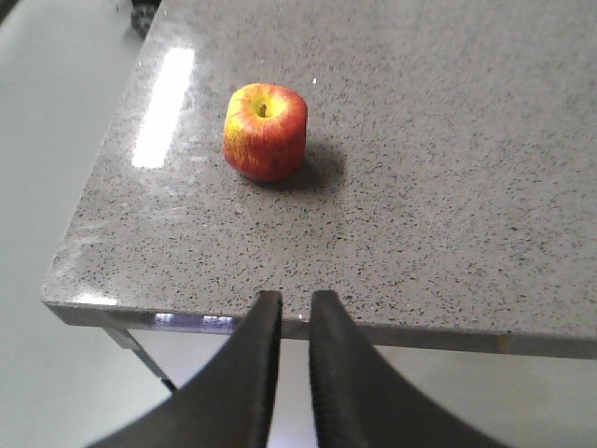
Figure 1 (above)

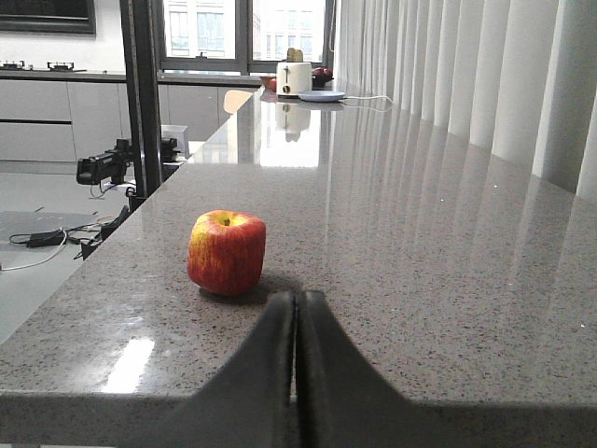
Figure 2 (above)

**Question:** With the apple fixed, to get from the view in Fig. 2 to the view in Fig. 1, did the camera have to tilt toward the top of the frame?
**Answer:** no

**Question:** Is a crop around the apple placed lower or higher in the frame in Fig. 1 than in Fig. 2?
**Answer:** higher

